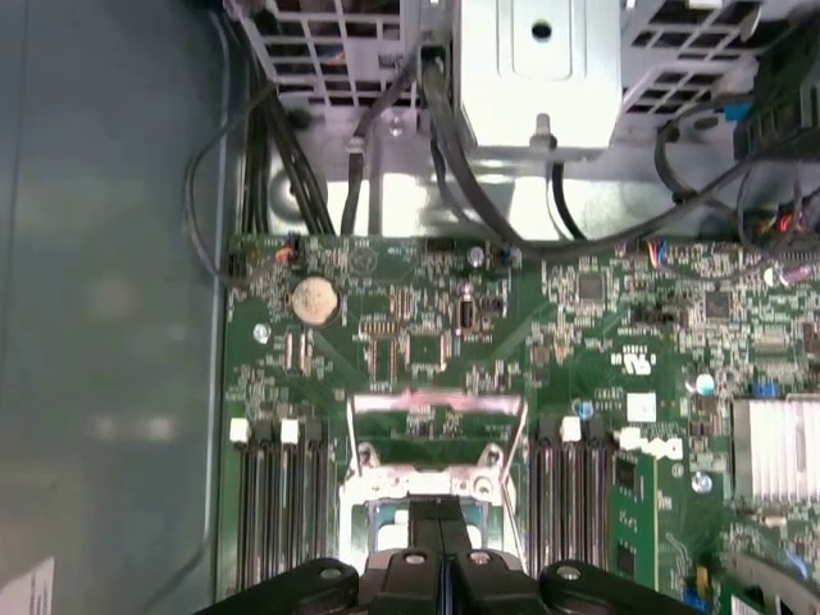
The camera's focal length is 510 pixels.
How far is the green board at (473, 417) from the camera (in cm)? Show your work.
True size ≈ 22.4 cm
Edges: (225, 414), (731, 421)
Apparent size = √((731 − 225)² + (421 − 414)²) = 506 px
Distance from the camera = focal length × true size ÷ apparent size = 510 × 22.4 ÷ 506 = 22.6 cm
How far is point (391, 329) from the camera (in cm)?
22.5
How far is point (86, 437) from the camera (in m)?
0.13
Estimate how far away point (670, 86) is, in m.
0.21
